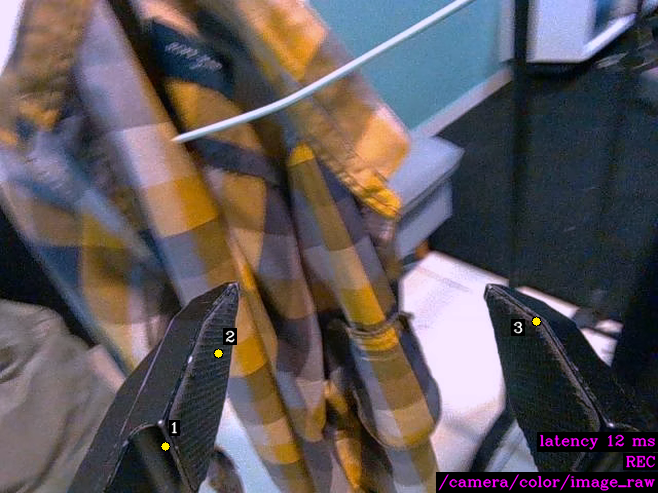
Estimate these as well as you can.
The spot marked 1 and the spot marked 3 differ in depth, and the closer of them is the spot marked 1.
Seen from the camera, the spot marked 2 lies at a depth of 0.09 meters.
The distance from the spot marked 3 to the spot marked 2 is 0.07 meters.
